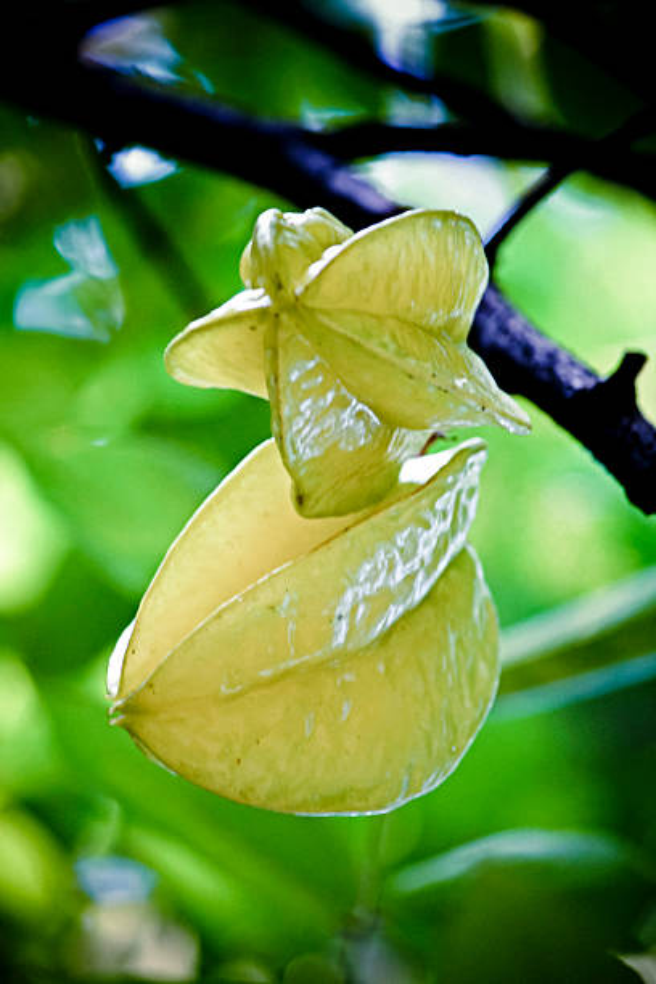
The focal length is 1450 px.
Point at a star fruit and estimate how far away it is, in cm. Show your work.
Location: (314, 643)
Edges: (127, 730), (478, 566)
Apparent size = sqrt((478 - 127)**2 + (730 - 566)**2) = 387 px
Physical size ~ 8.0 cm
Depth = focal length * physical size / apparent size = 1450 * 8.0 / 387 = 30.0 cm
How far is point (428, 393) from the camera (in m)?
0.28
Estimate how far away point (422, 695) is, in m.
0.31
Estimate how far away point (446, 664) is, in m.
0.31
